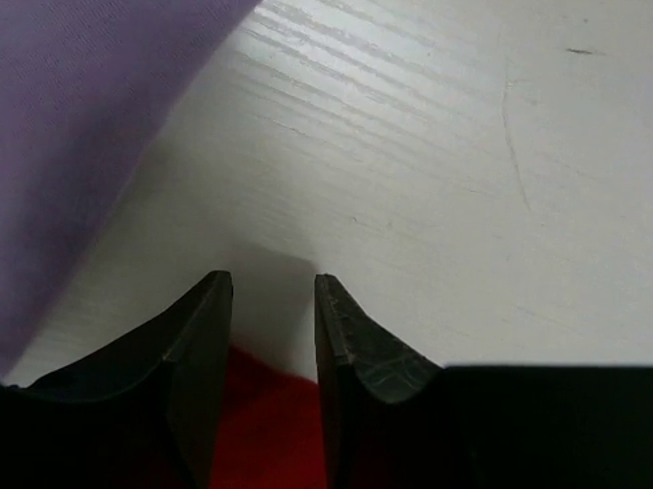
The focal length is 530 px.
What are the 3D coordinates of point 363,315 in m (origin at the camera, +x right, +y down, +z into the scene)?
(0.007, 0.015, 0.110)

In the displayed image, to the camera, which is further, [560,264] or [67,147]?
[560,264]

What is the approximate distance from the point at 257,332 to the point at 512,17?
0.384ft

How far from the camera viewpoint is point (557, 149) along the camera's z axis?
162 mm

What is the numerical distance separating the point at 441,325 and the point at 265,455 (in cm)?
7.2

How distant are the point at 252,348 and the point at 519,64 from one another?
115mm

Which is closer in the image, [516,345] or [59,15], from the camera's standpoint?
[59,15]

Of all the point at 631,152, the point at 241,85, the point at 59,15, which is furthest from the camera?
the point at 631,152

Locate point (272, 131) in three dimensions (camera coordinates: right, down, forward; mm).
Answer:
(-15, -31, 143)

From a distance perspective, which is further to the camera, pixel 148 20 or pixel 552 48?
pixel 552 48

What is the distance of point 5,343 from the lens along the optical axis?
135 millimetres

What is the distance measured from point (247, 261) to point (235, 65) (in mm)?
55

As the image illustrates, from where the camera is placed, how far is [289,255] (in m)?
0.156

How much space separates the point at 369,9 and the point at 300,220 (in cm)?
6.0

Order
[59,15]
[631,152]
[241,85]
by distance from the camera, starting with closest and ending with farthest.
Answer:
1. [59,15]
2. [241,85]
3. [631,152]

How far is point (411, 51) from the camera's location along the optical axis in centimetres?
14.3

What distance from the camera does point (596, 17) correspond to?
15.1cm

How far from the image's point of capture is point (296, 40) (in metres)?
0.136

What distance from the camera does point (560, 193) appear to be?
0.550ft

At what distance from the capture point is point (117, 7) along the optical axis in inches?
4.49

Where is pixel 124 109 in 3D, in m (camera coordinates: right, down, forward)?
(-0.049, -0.033, 0.124)

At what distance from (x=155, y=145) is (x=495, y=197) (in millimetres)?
102

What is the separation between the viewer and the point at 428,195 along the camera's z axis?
6.24 inches
